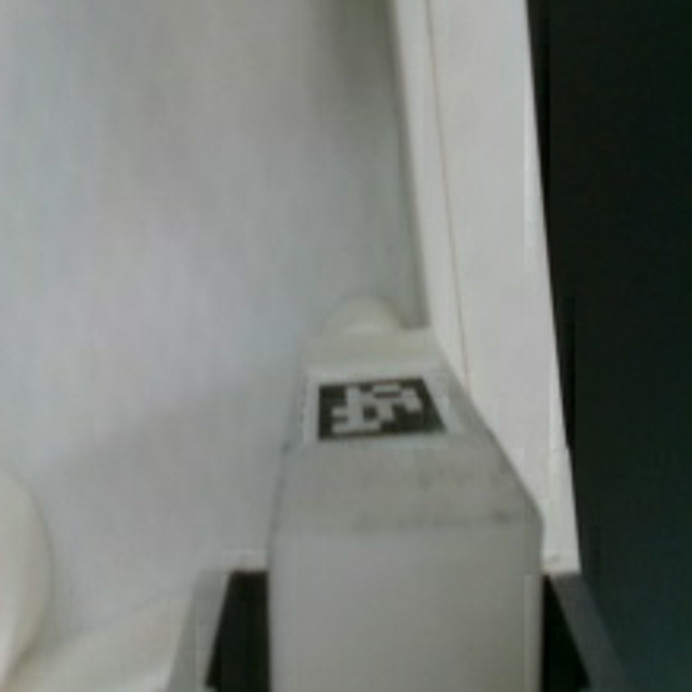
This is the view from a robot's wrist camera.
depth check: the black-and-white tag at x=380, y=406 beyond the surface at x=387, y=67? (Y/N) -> N
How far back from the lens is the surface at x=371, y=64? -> 132 millimetres
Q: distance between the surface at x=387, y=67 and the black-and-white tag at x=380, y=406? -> 70 millimetres
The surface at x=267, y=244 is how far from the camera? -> 139 millimetres
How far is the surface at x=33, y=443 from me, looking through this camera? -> 146 millimetres
